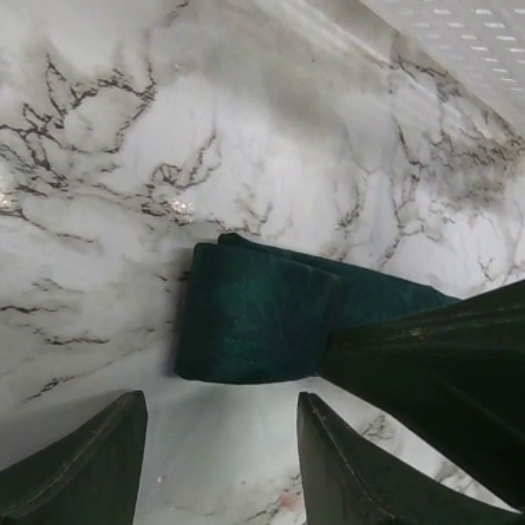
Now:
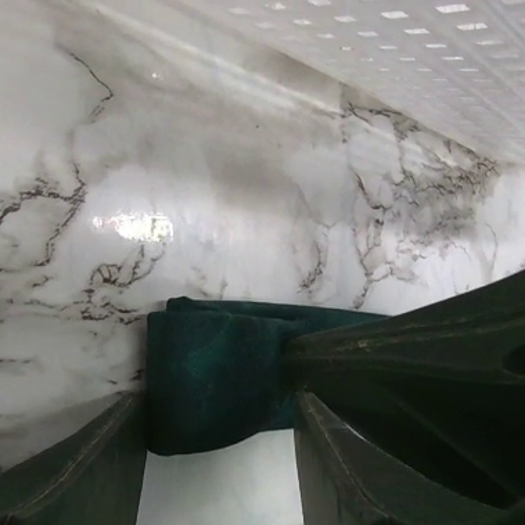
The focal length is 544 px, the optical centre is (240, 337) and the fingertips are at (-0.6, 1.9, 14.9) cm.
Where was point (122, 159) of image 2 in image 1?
[190, 67]
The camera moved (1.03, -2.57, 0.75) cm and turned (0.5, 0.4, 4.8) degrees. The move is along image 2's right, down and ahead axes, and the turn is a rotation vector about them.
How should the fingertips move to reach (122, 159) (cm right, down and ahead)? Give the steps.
In image 1: (190, 67)
Lens distortion: small
With the camera's turn undone = (190, 67) rotated by (-0.5, -0.4, -4.8) degrees = (164, 78)
Shift in y = 78 - 159 = -81 px
Pixels from centre = 78 - 337 = -259 px
Depth = (focal length * move down - pixels from centre * move ahead) / shift = (544 * (-2.57) - (-259) * 0.75) / (-81) = (-1398.08 - (-194.25)) / (-81) = -1203.83 / (-81) = 14.9 cm
Right of the camera = (x - centre x) * depth / focal length = (122 - 240) * 14.9 / 544 = -3.2 cm
Down from the camera = (y - centre y) * depth / focal length = (159 - 337) * 14.9 / 544 = -4.9 cm
From the fingertips = (right, down, depth) - fingertips = (-3.2, -4.9, 14.9) - (-0.6, 1.9, 14.9) = (-2.6, -6.8, 0.0) cm
Between the fingers? no
